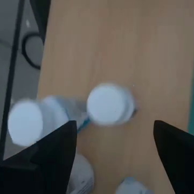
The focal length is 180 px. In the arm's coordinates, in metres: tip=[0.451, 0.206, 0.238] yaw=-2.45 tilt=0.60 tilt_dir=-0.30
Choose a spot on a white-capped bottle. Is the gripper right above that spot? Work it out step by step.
White-capped bottle: pixel (109, 103)
Going straight down, the gripper lands at: (139, 126)
Gap right in the image ≈ -0.015 m
Gap up in the image ≈ 0.020 m
Image right, in the arm's axes = (cos(yaw), sin(yaw)) = (cos(-2.45), sin(-2.45)) = (-0.770, -0.638)
Image up, in the arm's axes = (-sin(yaw), cos(yaw)) = (0.638, -0.770)
Move = gap right * image right + gap up * image up = -0.015 * (-0.770, -0.638) + 0.020 * (0.638, -0.770) = (0.024, -0.006) m
New position = tip + move = (0.451, 0.206) + (0.024, -0.006) = (0.475, 0.200) m
Length of the move = sqrt(0.024^2 + (-0.006)^2) = 0.025 m
Lined up (within 0.02 m)? 0.025 >= 0.02, so no
